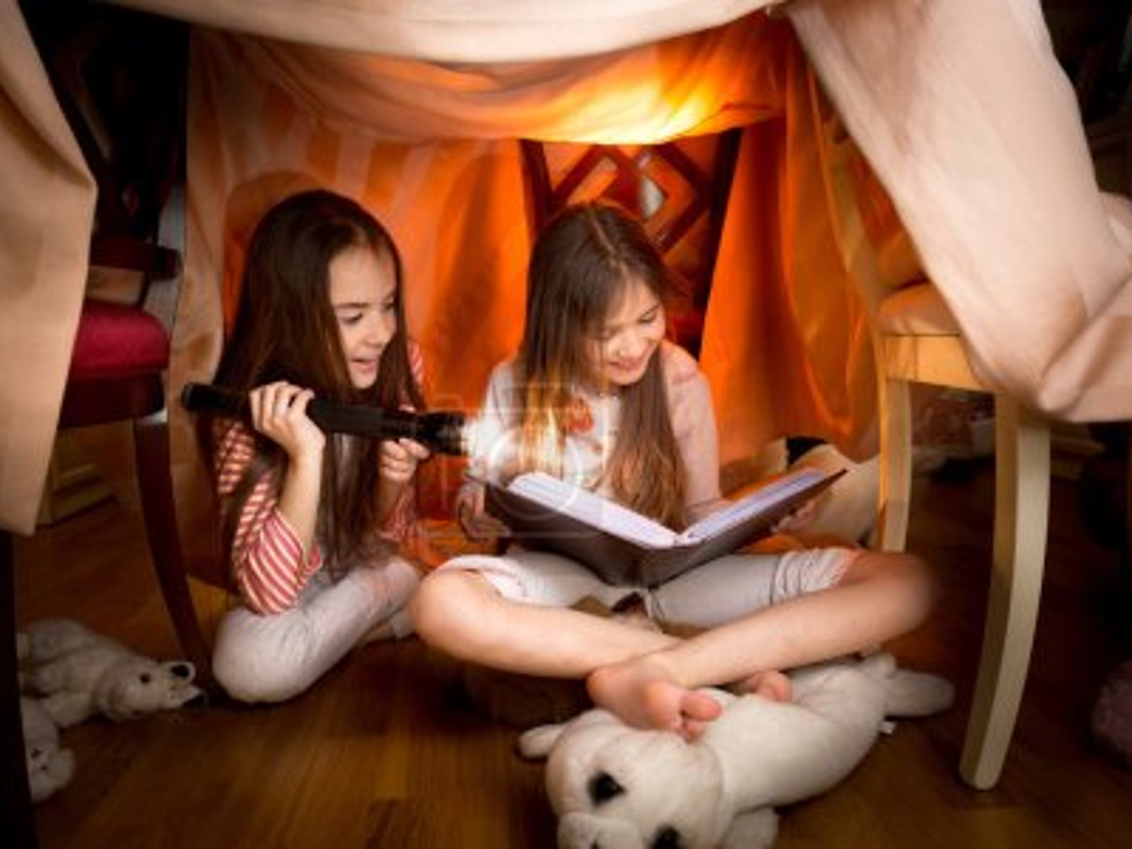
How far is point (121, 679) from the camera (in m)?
0.891
